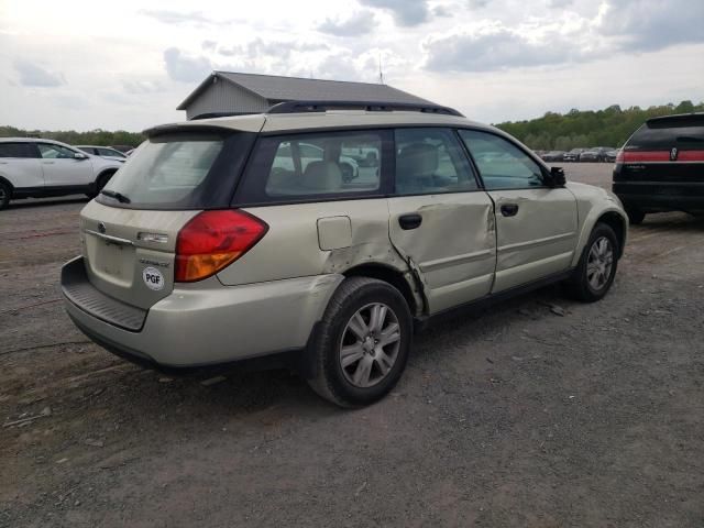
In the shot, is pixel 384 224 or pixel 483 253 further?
pixel 483 253

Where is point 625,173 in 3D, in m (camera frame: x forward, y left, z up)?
(8.59, -4.08, 1.35)

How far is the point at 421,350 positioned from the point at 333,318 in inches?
51.3

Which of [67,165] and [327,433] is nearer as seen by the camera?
[327,433]

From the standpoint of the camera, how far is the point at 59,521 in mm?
2348

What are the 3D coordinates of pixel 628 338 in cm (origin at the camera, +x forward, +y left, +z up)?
(420, -202, -54)

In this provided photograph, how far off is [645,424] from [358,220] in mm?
1844

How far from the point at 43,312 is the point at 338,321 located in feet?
10.8

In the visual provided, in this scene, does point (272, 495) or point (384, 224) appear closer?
point (272, 495)

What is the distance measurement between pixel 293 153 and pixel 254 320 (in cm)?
92

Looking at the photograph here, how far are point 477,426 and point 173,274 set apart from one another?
1.73 m

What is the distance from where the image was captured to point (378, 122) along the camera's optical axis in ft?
11.4

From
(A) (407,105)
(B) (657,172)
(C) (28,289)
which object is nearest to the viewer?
(A) (407,105)

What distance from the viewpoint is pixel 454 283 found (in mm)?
3699

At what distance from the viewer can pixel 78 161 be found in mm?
14258

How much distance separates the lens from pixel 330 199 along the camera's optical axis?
3.07m

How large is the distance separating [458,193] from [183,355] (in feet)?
6.63

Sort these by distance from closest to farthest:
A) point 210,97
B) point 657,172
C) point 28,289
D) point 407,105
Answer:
1. point 407,105
2. point 28,289
3. point 657,172
4. point 210,97

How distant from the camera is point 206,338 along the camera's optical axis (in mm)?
2656

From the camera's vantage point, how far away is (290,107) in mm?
3307

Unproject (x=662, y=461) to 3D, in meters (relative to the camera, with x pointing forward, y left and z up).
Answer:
(2.67, -1.44, -0.91)

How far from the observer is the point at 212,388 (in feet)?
11.6

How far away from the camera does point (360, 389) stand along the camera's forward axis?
3176 millimetres
